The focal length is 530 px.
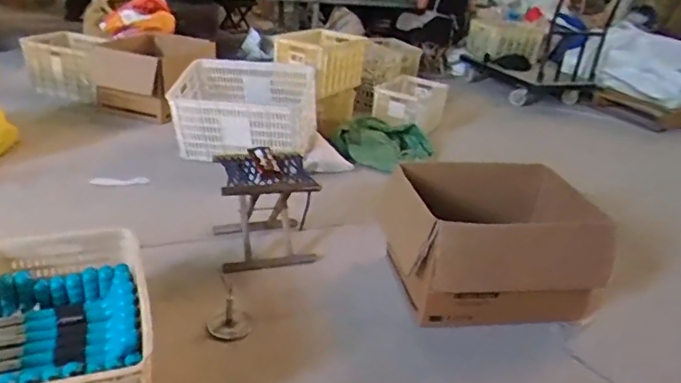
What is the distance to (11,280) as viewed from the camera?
1.260m

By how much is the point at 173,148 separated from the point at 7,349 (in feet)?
5.392

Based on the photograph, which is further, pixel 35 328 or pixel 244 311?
pixel 244 311

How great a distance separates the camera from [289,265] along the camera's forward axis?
1791 mm

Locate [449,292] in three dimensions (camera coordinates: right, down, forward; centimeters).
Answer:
(31.7, 29.3, 152.7)

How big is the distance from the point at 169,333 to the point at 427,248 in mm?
718

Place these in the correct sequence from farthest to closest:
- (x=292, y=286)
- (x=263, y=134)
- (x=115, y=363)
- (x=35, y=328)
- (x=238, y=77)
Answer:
(x=238, y=77) > (x=263, y=134) > (x=292, y=286) > (x=35, y=328) > (x=115, y=363)

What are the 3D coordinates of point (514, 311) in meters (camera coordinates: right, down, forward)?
(0.537, 0.368, 1.626)

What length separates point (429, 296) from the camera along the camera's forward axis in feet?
5.072

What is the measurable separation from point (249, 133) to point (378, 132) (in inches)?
31.16

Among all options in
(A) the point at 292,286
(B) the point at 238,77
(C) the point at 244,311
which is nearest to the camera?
(C) the point at 244,311

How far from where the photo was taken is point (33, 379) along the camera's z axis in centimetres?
99.4

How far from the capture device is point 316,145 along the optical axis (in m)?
2.654

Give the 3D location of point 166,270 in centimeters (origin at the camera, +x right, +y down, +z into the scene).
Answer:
(-58.0, 26.3, 176.3)

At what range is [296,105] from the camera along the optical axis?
2509 millimetres

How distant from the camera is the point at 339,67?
2.854 meters

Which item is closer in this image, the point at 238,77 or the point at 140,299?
the point at 140,299

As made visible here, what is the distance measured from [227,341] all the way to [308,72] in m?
1.687

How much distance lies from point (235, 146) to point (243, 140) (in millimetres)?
82

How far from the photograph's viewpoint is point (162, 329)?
1.397m

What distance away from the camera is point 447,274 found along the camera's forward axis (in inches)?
58.44

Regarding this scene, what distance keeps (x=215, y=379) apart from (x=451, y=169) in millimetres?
1000

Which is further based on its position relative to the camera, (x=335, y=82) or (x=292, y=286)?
(x=335, y=82)
